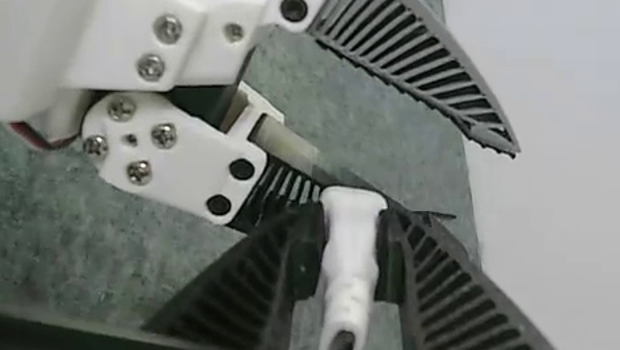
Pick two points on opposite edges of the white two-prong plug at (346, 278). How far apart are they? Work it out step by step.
True span ≈ 1.1 cm
Opposite edges: (322, 278), (378, 278)
Span in pixels = 378 - 322 = 56 px
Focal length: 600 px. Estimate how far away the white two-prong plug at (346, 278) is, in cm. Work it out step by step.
Depth = focal length · true span / span in pixels = 600 · 1.1 / 56 = 11.8 cm
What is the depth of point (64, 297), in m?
0.30
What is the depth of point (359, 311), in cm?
10.5
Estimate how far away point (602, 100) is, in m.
0.52
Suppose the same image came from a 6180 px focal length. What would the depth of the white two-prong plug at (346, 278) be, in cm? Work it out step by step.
Depth = focal length · true span / span in pixels = 6180 · 1.1 / 56 = 121.4 cm
